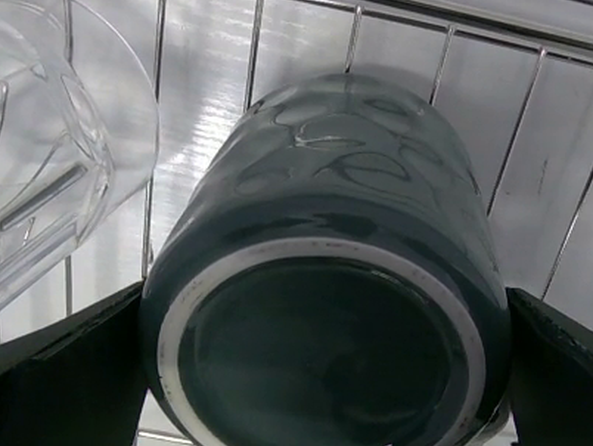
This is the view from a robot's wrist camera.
**Between the spot at pixel (512, 90) and the spot at pixel (311, 254), which is nearer the lens? Use a full sentence.**
The spot at pixel (311, 254) and the spot at pixel (512, 90) differ in depth, and the closer of them is the spot at pixel (311, 254).

**Find the real distance, not the image one, between the black mug at (325, 315) and the spot at pixel (381, 327). Give it in cm. Round it. Use a full sentence.**
The black mug at (325, 315) and the spot at pixel (381, 327) sit about 1 cm from each other.

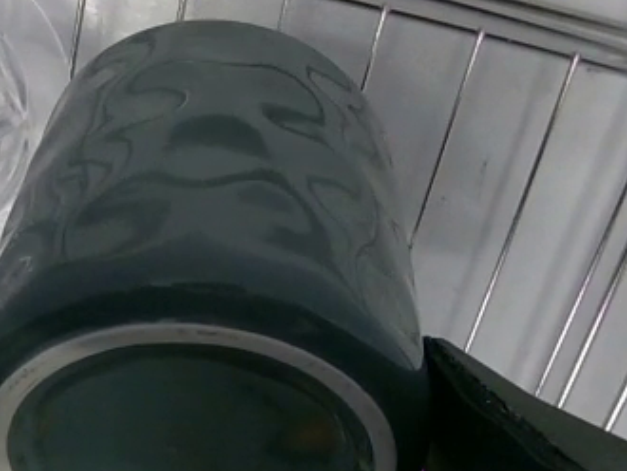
**Between the black mug at (196, 221) and the spot at pixel (500, 257), which is nearer the lens? Use a full sentence.**
The spot at pixel (500, 257) and the black mug at (196, 221) differ in depth, and the closer of them is the black mug at (196, 221).

**Find the real distance, not the image one, between the black mug at (196, 221) and the spot at pixel (259, 344). Give it in cm. Round it. Use a full sentence.**
The black mug at (196, 221) and the spot at pixel (259, 344) sit about 2 cm from each other.

